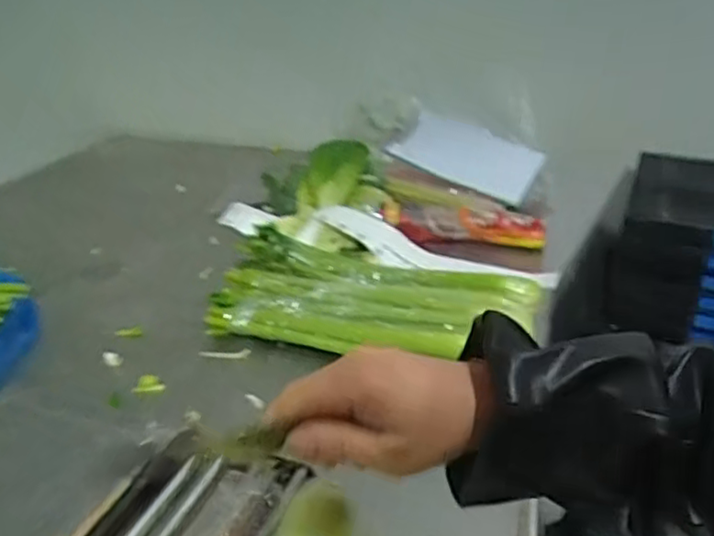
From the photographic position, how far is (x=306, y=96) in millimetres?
1425

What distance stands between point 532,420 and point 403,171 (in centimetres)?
101.7

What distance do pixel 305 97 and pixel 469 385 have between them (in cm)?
117.1

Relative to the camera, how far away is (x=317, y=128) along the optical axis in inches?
60.81

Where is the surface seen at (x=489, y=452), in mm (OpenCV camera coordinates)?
(68, 95, 339)

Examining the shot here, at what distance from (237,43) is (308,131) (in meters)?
0.30

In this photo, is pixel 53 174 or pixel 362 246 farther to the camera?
pixel 53 174

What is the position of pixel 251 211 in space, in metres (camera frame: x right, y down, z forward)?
(-0.197, -0.105, 1.221)

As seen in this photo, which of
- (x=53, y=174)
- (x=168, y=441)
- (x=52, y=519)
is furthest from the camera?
(x=53, y=174)

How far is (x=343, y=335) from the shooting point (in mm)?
857

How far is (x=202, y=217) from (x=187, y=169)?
12.3 cm

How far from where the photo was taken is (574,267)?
113.5 centimetres

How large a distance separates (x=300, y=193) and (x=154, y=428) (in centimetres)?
79.4

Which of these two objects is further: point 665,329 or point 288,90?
point 288,90

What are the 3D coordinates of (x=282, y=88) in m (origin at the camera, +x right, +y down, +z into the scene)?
(-0.162, -0.388, 1.425)

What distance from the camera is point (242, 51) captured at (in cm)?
133.5

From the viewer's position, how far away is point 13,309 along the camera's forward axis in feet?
2.78

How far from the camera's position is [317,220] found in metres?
1.12

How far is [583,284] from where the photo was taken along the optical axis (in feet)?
3.79

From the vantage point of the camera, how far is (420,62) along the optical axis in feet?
3.71

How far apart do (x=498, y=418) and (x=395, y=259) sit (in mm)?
769

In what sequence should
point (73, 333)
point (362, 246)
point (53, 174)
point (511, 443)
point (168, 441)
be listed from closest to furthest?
point (511, 443), point (168, 441), point (73, 333), point (362, 246), point (53, 174)

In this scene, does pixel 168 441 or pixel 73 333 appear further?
pixel 73 333
